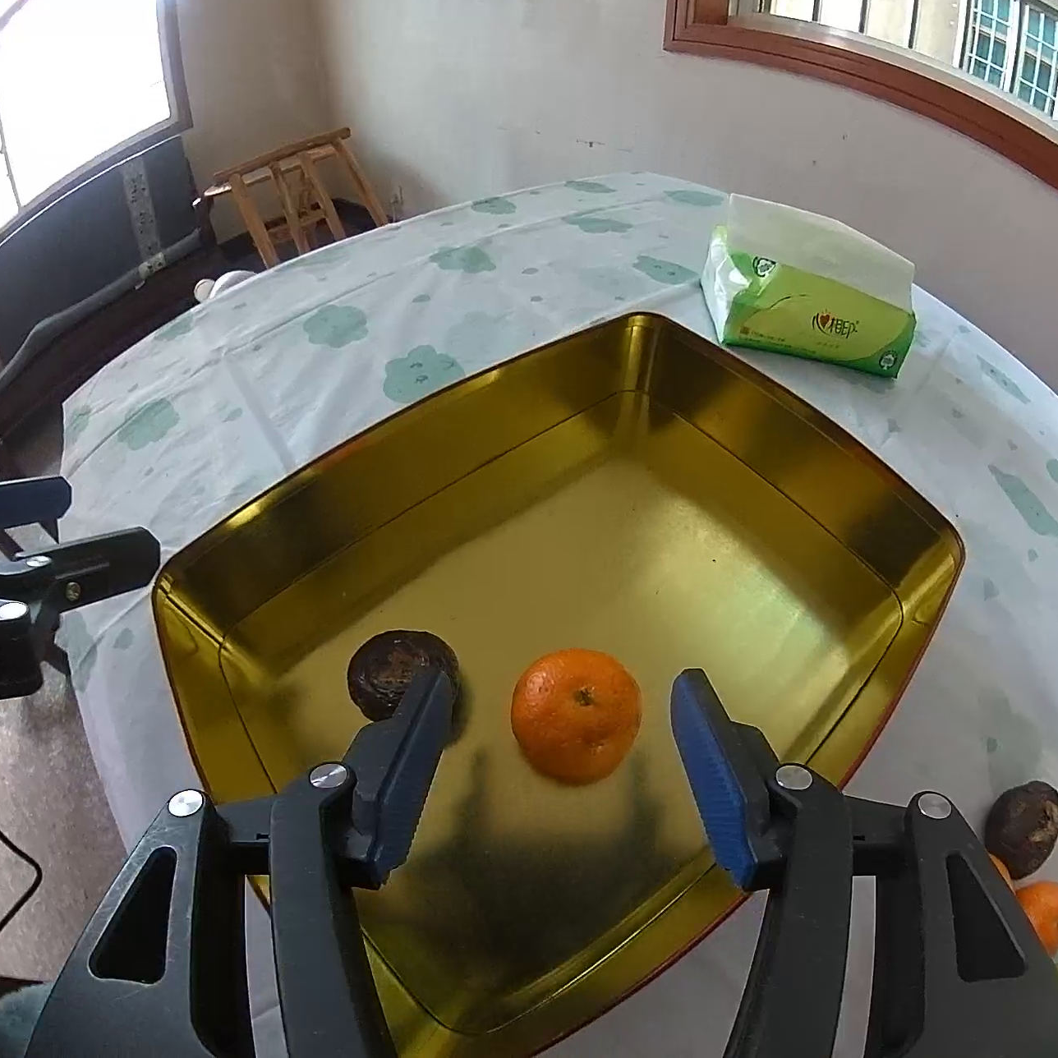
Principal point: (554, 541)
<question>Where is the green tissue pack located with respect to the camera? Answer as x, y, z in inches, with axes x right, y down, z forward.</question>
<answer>[5.4, -6.2, 9.7]</answer>
